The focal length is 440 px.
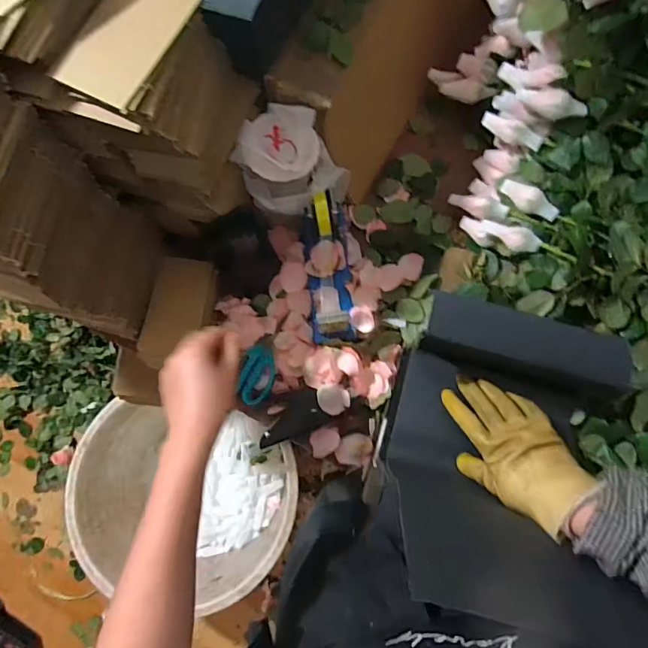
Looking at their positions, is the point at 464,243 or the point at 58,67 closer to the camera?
the point at 58,67

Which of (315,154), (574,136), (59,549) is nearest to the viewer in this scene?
(315,154)

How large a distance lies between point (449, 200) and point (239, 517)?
109.4cm

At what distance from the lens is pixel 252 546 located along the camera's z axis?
1.349 m

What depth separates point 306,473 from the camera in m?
1.481

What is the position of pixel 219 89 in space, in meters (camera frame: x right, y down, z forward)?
(-0.118, -0.263, 0.495)

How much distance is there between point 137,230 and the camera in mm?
581

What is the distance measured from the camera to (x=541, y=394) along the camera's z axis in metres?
0.550

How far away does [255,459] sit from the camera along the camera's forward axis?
136.6 cm

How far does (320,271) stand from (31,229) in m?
0.355

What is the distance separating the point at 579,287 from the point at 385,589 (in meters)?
0.480

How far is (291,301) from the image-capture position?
2.186 ft

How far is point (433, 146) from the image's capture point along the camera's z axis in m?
0.736

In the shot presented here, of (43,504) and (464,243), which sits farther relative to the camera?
(43,504)

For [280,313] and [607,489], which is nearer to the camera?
[607,489]

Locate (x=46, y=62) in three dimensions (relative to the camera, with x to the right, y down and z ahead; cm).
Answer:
(-25.2, -23.7, 40.0)

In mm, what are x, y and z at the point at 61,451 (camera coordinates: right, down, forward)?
(-923, 448, 1547)

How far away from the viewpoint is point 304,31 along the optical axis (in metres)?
0.526

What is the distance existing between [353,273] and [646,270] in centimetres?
38.5

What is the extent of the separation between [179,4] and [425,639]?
0.555 meters

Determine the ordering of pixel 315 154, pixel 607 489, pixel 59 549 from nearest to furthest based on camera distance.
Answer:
1. pixel 607 489
2. pixel 315 154
3. pixel 59 549

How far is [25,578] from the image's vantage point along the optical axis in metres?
1.452

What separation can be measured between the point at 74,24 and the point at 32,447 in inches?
61.61
